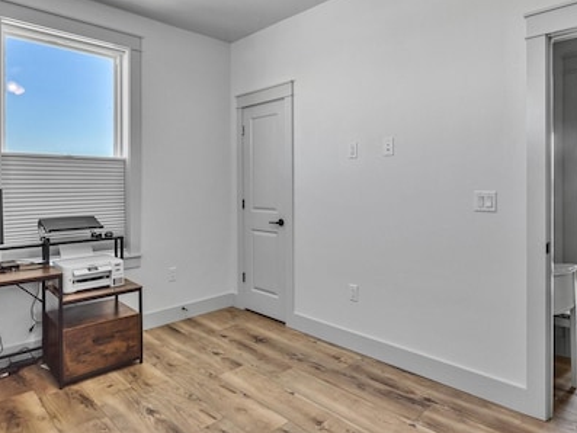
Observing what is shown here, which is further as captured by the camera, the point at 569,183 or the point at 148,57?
the point at 148,57

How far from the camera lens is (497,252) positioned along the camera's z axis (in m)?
2.34

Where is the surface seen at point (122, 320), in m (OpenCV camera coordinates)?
(-1.16, 0.72, 2.86)

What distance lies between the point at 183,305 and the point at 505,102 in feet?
10.3

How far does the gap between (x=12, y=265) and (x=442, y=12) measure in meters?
3.30

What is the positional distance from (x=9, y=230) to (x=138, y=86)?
152 centimetres

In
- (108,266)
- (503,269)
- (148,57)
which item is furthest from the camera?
(148,57)

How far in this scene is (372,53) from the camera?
9.47 feet

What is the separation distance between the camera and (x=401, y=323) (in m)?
2.83

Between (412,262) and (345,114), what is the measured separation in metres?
1.24

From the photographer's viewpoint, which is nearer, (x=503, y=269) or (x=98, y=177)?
(x=503, y=269)

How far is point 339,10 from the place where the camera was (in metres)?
3.09

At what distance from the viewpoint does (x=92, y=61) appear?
3324 mm

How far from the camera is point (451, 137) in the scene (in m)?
2.50

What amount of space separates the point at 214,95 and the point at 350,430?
320 centimetres

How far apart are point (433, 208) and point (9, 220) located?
2972 millimetres

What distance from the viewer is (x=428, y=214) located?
2.64m

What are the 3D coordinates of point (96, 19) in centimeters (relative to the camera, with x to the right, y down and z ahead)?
(-155, -160, 319)

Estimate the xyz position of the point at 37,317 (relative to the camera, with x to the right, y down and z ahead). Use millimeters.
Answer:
(-1866, 744, 3041)

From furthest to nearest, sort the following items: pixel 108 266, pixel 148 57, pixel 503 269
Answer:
pixel 148 57 > pixel 108 266 > pixel 503 269

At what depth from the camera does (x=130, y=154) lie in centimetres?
345

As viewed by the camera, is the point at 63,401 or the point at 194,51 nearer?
the point at 63,401

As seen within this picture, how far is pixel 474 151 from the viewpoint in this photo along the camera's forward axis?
2.41 metres
